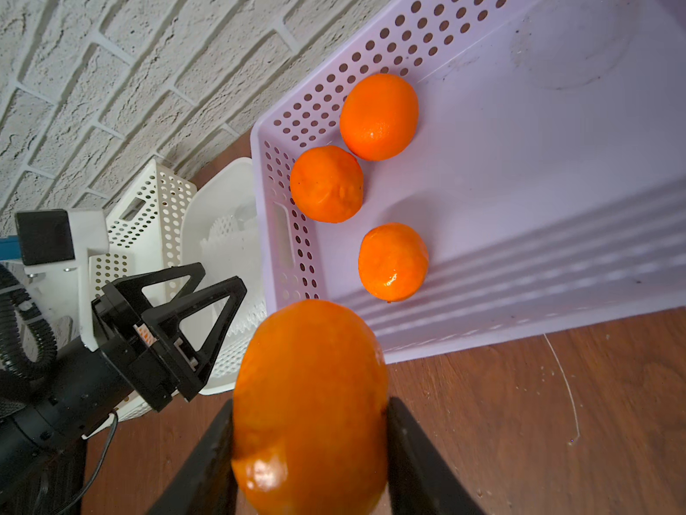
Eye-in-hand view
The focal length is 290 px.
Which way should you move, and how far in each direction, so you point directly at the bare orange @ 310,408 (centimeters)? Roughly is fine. left by 0 cm / up by 2 cm
